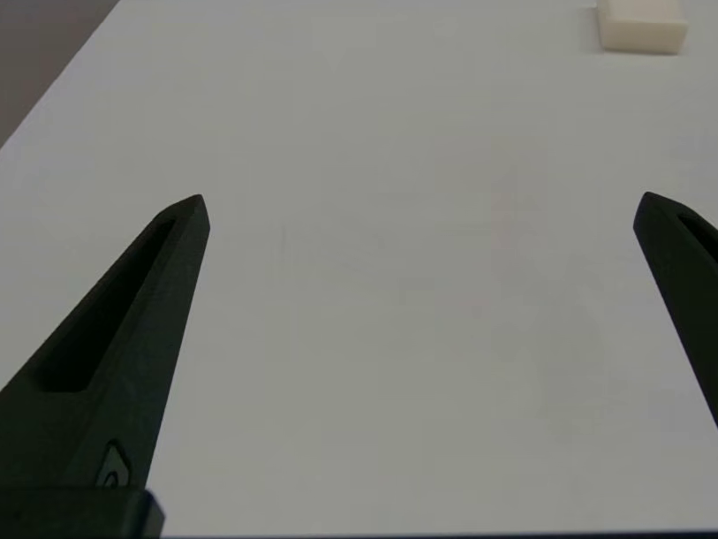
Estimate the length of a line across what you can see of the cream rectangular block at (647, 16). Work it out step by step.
Real span ≈ 6.4 cm
Edges: (596, 16), (683, 16)
Span in pixels = 683 - 596 = 87 px
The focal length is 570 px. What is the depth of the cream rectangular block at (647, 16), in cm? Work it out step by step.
Depth = focal length × real span / span in pixels = 570 × 6.4 / 87 = 41.9 cm
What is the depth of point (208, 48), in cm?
48.9
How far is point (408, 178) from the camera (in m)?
0.353
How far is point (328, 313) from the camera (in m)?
0.282
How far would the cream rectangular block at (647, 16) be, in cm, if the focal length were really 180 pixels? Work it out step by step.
Depth = focal length × real span / span in pixels = 180 × 6.4 / 87 = 13.2 cm
